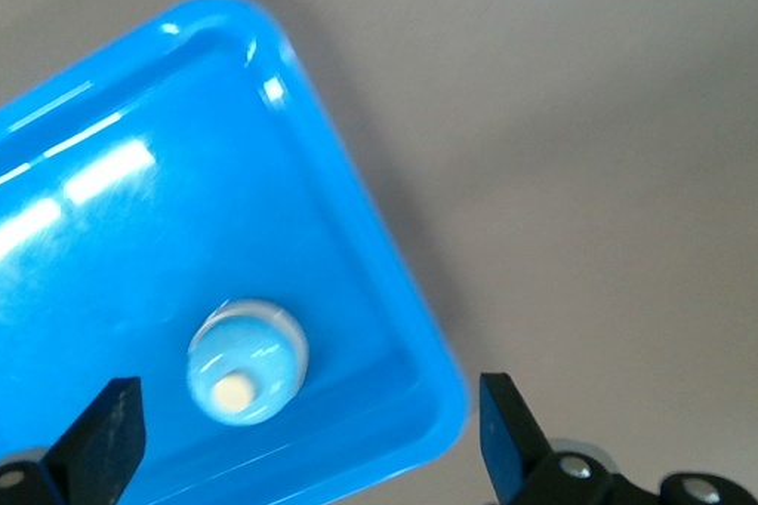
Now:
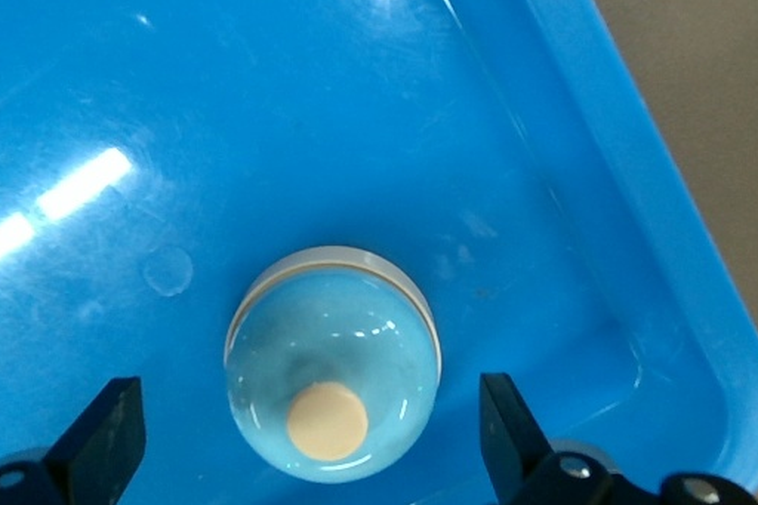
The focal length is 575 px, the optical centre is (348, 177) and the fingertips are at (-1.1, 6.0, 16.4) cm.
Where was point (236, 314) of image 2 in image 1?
[198, 331]
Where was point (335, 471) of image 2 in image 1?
[238, 420]
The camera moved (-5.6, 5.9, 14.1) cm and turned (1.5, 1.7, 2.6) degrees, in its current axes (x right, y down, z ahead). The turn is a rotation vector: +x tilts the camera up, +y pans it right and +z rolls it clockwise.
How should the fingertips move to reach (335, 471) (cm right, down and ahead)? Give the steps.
Match in image 1: (238, 420)
Lens distortion: small
With the camera's turn undone = (238, 420) rotated by (-1.5, -1.7, -2.6) degrees = (231, 445)
Parallax in x = 231 - 335 = -104 px
Pixels from centre = 231 - 348 = -117 px
Depth = (focal length * move right - pixels from centre * move ahead) / parallax = (575 * (-5.6) - (-117) * 14.1) / (-104) = (-3220 - (-1649.7)) / (-104) = -1570.3 / (-104) = 15.1 cm
Right of the camera = (x - centre x) * depth / focal length = (335 - 348) * 15.1 / 575 = -0.3 cm
Down from the camera = (y - centre y) * depth / focal length = (471 - 177) * 15.1 / 575 = 7.7 cm
Offset = (right, down, depth) - fingertips = (-0.3, 7.7, 15.1) - (-1.1, 6.0, 16.4) = (0.8, 1.7, -1.3) cm
Between the fingers? maybe
